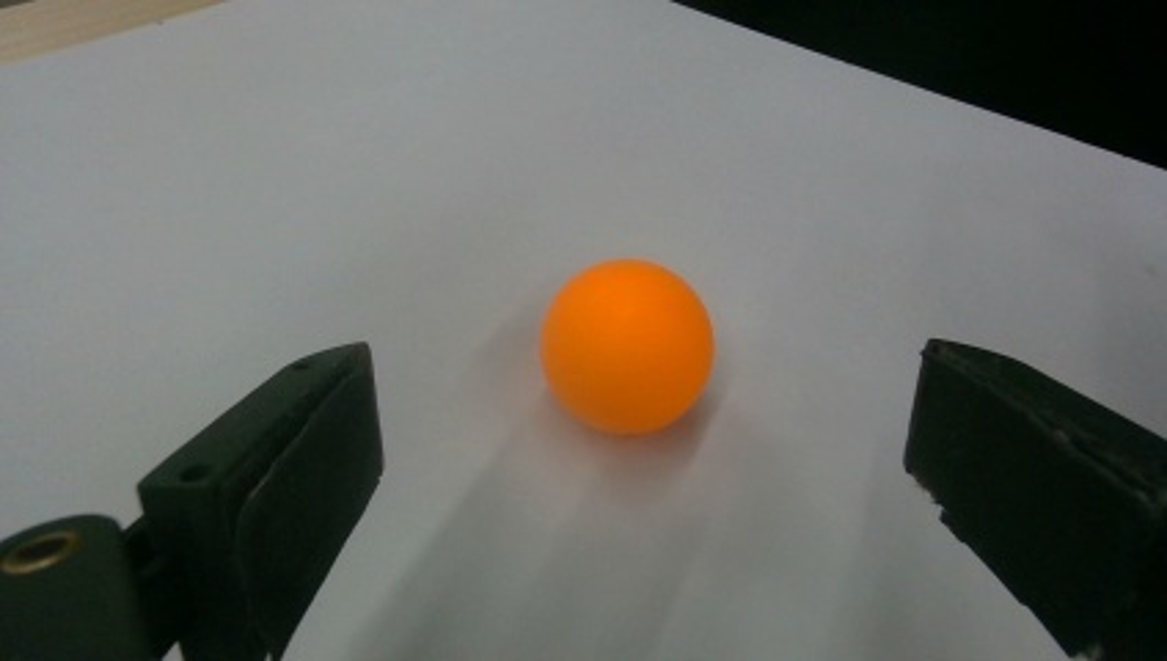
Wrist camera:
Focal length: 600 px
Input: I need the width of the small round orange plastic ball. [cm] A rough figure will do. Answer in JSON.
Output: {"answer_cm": 4}
